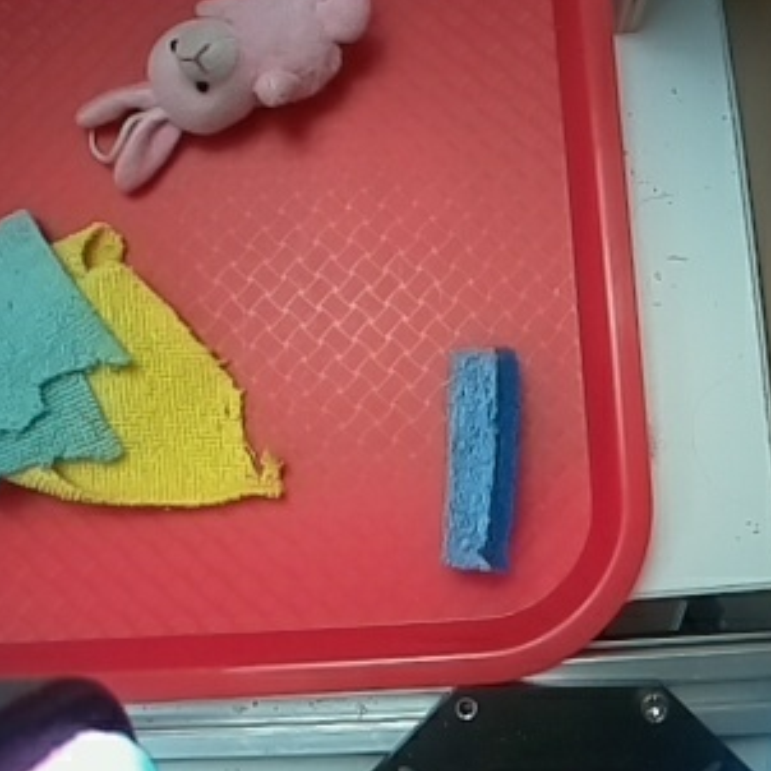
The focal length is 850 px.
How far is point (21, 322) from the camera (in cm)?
28.5
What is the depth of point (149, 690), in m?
0.279
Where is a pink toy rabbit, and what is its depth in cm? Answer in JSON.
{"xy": [236, 52], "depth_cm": 27.8}
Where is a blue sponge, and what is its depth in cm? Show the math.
Position in the image: (481, 458)
Opposite edges: (480, 573), (485, 348)
Size in pixels = √((485 − 480)² + (573 − 348)²) = 225 px
Physical size ≈ 7.4 cm
Distance from the camera = focal length × physical size ÷ size in pixels = 850 × 7.4 ÷ 225 = 28.0 cm
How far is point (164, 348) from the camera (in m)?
0.291
